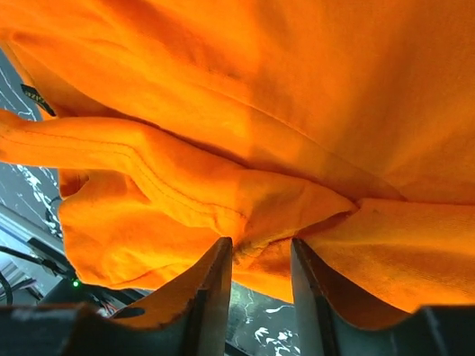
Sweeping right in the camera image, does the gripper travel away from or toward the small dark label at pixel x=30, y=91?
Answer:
Away from.
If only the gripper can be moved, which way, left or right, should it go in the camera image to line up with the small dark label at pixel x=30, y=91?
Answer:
Left.
